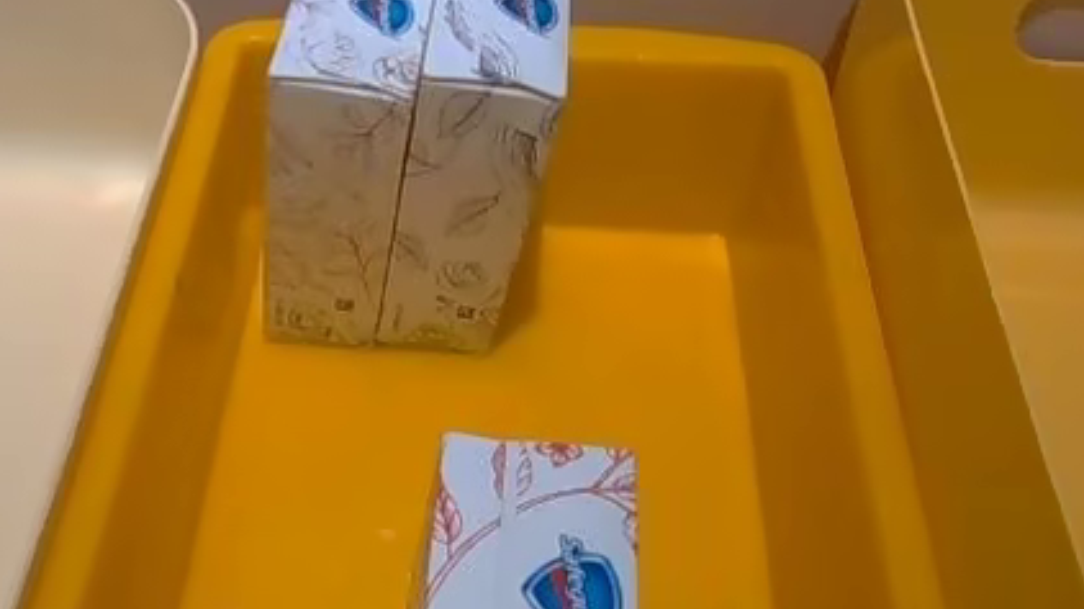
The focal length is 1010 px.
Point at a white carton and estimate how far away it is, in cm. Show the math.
Location: (345, 68)
Endpoints: (267, 131), (401, 154)
Span in pixels = sqrt((401 - 267)^2 + (154 - 131)^2) = 136 px
Physical span: about 3.3 cm
Depth = focal length * physical span / span in pixels = 1010 * 3.3 / 136 = 24.5 cm
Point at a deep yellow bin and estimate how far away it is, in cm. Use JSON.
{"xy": [1036, 191], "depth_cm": 34.1}
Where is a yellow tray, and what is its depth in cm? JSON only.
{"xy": [692, 325], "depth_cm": 32.5}
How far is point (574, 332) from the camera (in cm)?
32.3
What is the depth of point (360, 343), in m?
0.314
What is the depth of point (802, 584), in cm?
24.9
